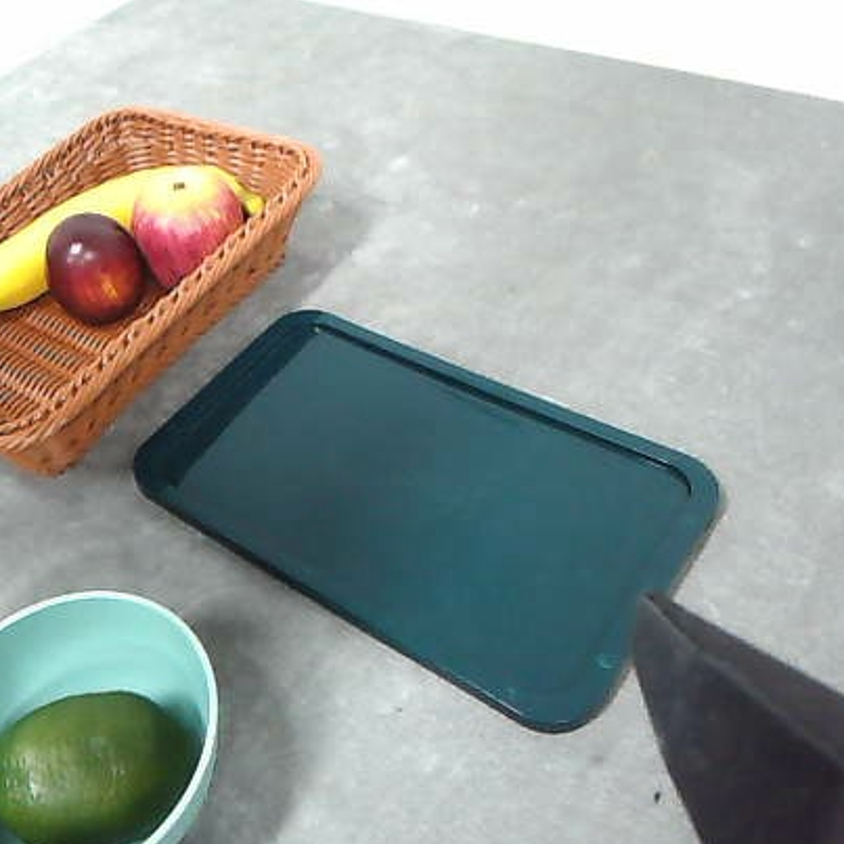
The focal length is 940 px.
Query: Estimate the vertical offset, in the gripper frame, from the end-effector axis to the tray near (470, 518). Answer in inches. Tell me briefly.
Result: Go 5.8 inches down.
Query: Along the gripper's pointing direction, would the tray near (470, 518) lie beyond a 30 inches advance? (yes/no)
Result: No.
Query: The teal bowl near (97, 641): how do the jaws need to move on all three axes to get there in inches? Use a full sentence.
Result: To bring the fingertips to the teal bowl near (97, 641), the gripper must move 3.2 inches to the left, 6.7 inches down and 9.3 inches forward.
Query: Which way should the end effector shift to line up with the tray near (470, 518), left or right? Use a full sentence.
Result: Horizontally, the tray near (470, 518) is offset from the gripper to the right.
